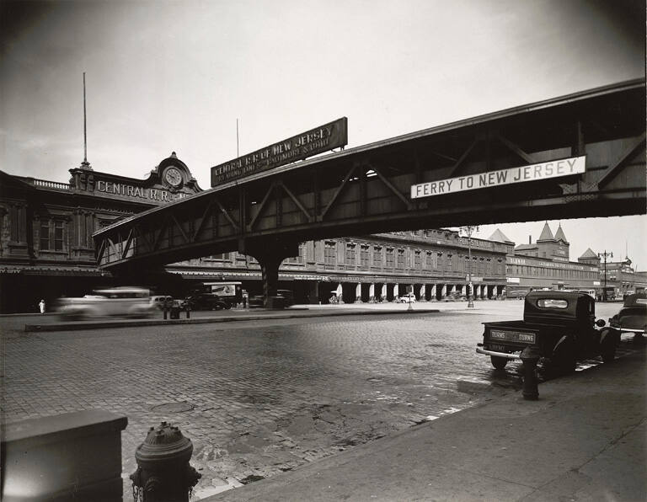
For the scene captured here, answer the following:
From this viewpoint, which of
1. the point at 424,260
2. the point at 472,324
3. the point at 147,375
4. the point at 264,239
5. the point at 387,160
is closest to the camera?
the point at 147,375

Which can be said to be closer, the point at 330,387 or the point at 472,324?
the point at 330,387

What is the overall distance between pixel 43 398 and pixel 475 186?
12.6m

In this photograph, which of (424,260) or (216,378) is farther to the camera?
(424,260)

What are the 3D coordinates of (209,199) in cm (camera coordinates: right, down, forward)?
(-766, -348, 2952)

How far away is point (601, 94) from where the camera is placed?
36.2 feet

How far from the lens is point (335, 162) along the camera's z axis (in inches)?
758

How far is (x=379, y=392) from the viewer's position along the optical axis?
8172mm

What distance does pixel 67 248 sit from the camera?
1607 inches

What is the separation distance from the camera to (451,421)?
593 cm

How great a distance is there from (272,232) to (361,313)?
1207 cm

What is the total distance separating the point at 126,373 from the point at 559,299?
1014 cm

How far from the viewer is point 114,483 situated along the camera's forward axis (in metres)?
3.26

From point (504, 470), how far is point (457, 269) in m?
78.6

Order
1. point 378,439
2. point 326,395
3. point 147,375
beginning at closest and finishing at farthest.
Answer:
point 378,439 < point 326,395 < point 147,375

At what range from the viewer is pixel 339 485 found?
13.2ft

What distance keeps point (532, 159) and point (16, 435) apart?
45.2 feet

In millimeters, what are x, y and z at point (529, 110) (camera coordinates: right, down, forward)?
(5973, -4068, 12750)

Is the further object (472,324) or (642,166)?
(472,324)

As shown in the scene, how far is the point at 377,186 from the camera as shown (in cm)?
1841

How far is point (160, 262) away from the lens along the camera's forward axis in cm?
3791

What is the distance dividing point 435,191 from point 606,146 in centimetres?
507

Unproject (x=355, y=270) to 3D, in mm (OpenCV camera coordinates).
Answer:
(4477, 2733, 60688)
